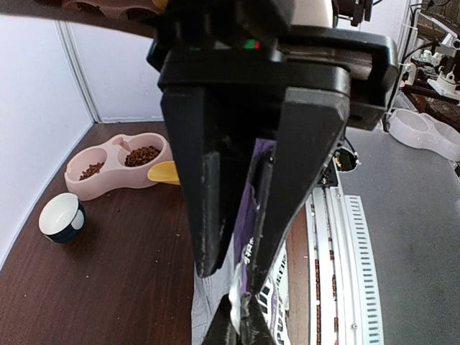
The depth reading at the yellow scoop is 50.4cm.
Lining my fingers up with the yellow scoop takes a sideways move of 16.2cm left.
